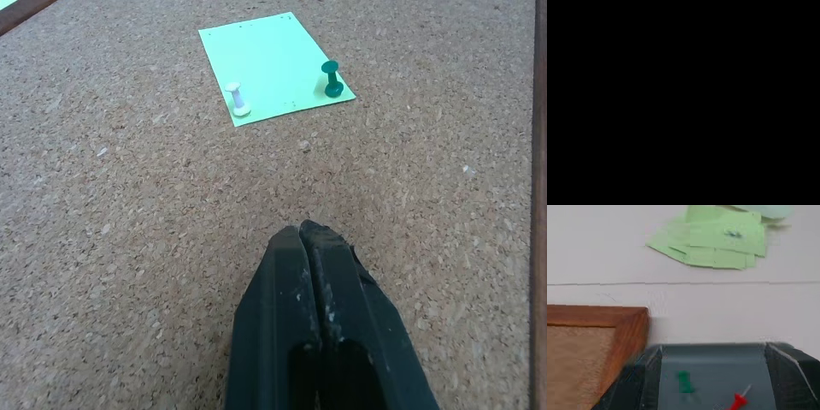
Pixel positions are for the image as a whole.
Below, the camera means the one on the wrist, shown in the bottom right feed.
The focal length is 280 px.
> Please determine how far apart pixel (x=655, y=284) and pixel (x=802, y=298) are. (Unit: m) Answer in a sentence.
Pixel (x=802, y=298) lies at a distance from pixel (x=655, y=284) of about 0.125 m.
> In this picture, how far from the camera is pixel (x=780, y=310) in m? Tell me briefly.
The camera's distance to pixel (x=780, y=310) comes out to 0.221 m.
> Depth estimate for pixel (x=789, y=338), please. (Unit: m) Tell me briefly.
Looking through the camera, pixel (x=789, y=338) is about 0.198 m away.
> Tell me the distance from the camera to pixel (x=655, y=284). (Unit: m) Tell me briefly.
Pixel (x=655, y=284) is at a depth of 0.244 m.
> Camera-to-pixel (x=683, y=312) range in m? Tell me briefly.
In camera coordinates, pixel (x=683, y=312) has a depth of 0.217 m.
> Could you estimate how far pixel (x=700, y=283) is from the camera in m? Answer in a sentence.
In this image, the depth of pixel (x=700, y=283) is roughly 0.245 m.
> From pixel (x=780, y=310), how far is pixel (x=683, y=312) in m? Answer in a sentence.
In the real scene, pixel (x=780, y=310) and pixel (x=683, y=312) are separated by 0.078 m, point to point.
